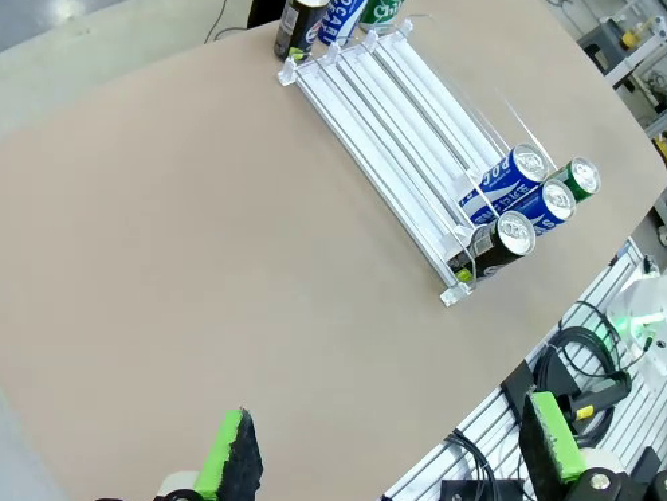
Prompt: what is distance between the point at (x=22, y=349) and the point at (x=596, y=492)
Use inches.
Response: 20.4

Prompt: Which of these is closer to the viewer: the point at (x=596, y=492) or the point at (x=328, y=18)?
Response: point at (x=596, y=492)

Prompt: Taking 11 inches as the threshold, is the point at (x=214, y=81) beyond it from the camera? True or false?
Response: True

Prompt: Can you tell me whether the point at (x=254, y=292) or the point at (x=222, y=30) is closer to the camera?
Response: point at (x=254, y=292)

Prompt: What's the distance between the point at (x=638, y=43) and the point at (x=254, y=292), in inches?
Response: 94.3

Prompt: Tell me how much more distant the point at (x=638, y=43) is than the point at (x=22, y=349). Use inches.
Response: 59.5

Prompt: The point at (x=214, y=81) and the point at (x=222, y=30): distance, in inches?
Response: 53.0

